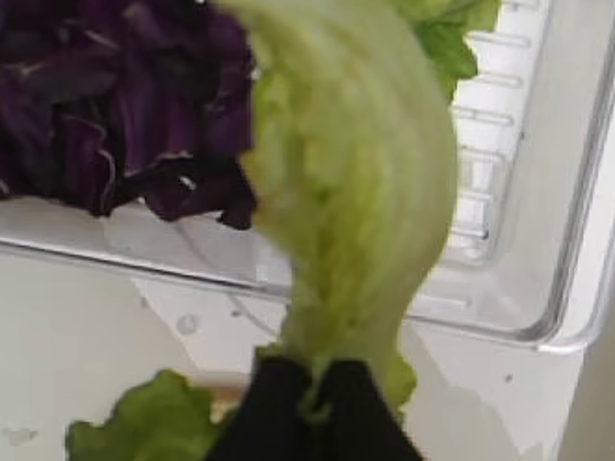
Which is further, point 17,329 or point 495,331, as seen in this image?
point 17,329

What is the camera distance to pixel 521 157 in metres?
0.256

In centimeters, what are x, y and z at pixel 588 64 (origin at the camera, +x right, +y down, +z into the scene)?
(6.6, -3.9, 21.3)

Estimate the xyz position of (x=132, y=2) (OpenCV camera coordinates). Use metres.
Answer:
(-0.044, -0.057, 0.226)

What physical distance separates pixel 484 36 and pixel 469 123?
2.4 cm

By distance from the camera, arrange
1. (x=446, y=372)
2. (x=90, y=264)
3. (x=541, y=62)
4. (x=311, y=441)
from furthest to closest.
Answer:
(x=446, y=372)
(x=541, y=62)
(x=90, y=264)
(x=311, y=441)

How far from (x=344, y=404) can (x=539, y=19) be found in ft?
0.572

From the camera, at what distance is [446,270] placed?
10.41 inches

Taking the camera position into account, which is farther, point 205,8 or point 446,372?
point 446,372

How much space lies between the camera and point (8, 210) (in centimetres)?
23.7

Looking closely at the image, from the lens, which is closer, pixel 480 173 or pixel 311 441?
pixel 311 441

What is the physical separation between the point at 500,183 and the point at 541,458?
0.085m

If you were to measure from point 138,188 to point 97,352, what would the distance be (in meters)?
0.056

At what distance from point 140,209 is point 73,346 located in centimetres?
5.0

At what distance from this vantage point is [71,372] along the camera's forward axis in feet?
0.890

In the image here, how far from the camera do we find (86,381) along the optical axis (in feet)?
0.891

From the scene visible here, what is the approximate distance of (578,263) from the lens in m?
0.214

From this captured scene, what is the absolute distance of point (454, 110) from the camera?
252 millimetres

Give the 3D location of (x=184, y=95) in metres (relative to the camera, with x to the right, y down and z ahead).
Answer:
(-0.032, -0.035, 0.234)

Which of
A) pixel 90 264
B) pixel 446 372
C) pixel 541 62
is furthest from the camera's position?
pixel 446 372

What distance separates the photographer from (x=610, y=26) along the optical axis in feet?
0.680

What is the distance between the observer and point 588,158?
0.211 meters

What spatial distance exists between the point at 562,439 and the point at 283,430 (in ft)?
0.651
